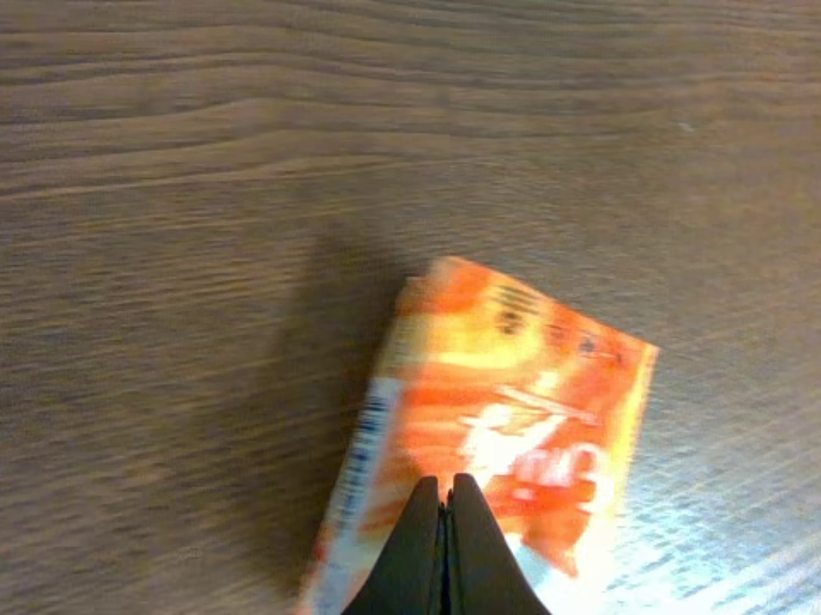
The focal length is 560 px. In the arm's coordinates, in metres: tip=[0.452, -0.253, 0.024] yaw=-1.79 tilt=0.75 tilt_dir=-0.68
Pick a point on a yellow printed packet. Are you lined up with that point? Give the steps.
Yellow printed packet: at (508, 392)
Spot straight below the gripper: (394, 485)
Offset right in the picture ~ 0.016 m
Offset up in the picture ~ 0.020 m
Picture right, in the arm's axes = (cos(yaw), sin(yaw)) = (cos(-1.79), sin(-1.79)) = (-0.217, -0.976)
Picture up, in the arm's axes = (-sin(yaw), cos(yaw)) = (0.976, -0.217)
Move = offset right * picture right + offset up * picture up = 0.016 * (-0.217, -0.976) + 0.020 * (0.976, -0.217) = (0.016, -0.020) m
Target = tip + move = (0.452, -0.253) + (0.016, -0.020) = (0.468, -0.273) m
Distance to move = sqrt(0.016**2 + (-0.020)**2) = 0.026 m
Lined up (within 0.02 m)? 0.026 >= 0.02, so no
